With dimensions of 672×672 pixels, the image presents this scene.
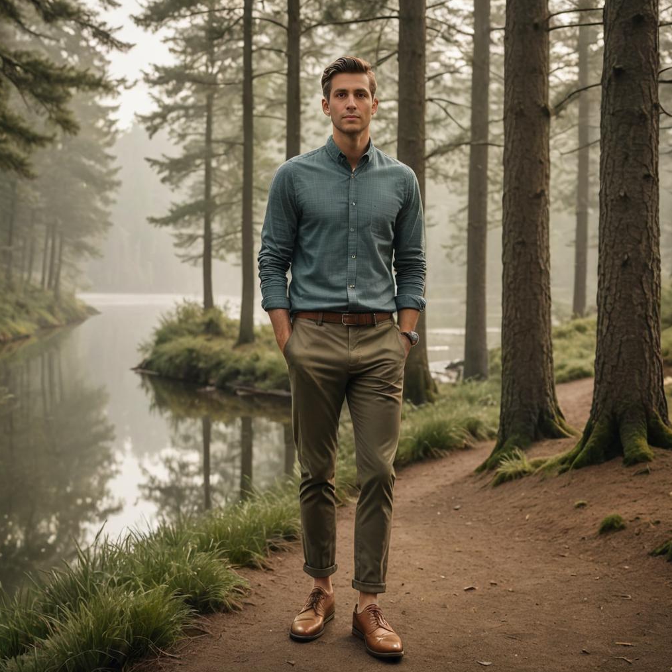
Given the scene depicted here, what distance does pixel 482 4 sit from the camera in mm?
14523

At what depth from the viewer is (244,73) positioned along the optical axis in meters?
17.8

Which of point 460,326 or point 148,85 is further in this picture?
point 460,326

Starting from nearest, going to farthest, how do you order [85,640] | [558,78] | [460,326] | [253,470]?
[85,640] < [253,470] < [558,78] < [460,326]

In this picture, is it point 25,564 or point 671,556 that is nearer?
point 671,556

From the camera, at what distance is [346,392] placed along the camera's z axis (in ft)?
11.5

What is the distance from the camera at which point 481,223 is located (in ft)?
46.3

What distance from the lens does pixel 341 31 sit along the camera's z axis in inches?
553

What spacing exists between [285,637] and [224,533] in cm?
172

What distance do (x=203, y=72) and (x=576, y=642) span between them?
22.1 m

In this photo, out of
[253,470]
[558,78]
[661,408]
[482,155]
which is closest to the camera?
[661,408]

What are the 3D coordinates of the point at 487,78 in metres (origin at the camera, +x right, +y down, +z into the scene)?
(3.03, -5.15, 14.57)

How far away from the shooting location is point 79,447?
11.0m

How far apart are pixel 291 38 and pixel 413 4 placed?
4468mm

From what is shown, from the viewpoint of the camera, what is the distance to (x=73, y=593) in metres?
4.20

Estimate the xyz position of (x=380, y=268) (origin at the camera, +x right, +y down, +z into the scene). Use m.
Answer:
(0.21, -0.32, 3.45)

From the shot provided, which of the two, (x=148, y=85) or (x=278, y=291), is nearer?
(x=278, y=291)

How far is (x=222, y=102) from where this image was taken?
2964 centimetres

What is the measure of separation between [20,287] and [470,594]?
114ft

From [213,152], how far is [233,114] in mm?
2935

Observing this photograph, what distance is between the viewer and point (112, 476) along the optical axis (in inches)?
379

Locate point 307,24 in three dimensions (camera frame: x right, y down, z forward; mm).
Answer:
(-683, -7545, 17654)

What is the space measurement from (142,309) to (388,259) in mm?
52344
